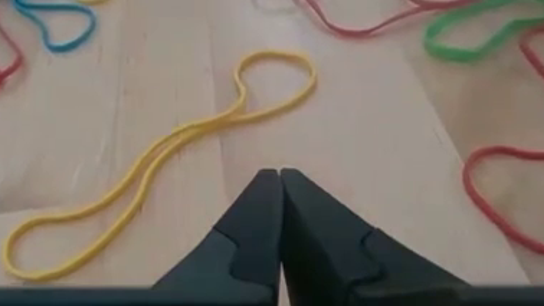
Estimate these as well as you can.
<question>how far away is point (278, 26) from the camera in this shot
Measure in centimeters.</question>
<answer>24.5cm.</answer>
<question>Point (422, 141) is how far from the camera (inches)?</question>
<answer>7.6in.</answer>
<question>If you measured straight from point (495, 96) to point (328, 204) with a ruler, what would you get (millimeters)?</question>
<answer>153mm.</answer>
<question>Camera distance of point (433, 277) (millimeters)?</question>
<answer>63mm.</answer>
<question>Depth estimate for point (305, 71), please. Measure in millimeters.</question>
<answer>223mm.</answer>
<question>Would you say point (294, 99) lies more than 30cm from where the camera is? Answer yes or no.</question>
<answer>No.</answer>
